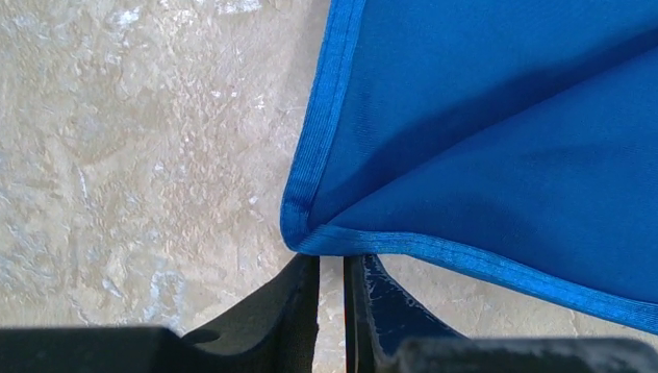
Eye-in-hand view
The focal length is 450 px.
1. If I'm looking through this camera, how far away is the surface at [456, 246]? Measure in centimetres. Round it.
Its depth is about 13 cm.
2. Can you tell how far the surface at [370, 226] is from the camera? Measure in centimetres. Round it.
The depth is 13 cm.
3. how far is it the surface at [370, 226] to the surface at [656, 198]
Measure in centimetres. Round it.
Just about 8 cm.
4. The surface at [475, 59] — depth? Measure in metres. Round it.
The surface at [475, 59] sits about 0.12 m away.
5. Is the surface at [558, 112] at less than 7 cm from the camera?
no
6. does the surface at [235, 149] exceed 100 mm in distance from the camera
yes
